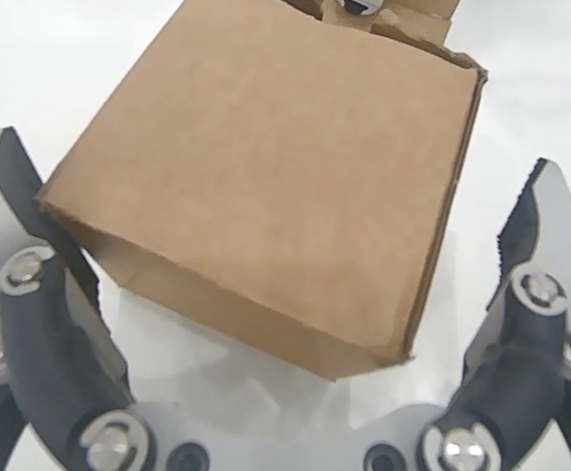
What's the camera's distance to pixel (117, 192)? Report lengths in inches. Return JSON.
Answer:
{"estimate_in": 3.7}
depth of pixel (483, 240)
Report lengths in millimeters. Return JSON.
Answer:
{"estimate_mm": 185}
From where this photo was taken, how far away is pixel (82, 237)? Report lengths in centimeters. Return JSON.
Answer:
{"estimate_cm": 10.2}
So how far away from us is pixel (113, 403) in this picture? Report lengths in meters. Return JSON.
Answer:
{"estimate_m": 0.073}
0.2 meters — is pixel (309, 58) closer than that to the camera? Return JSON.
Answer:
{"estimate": true}
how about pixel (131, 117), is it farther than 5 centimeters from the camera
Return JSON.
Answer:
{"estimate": true}
